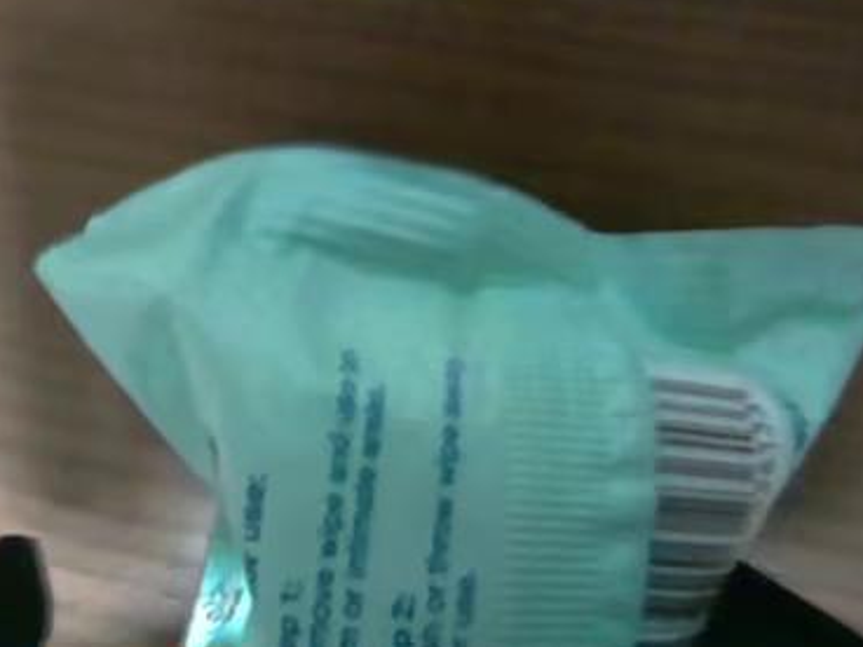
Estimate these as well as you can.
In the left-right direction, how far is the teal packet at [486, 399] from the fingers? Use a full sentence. The side offset from the fingertips to the teal packet at [486, 399] works out to 1.1cm to the right.
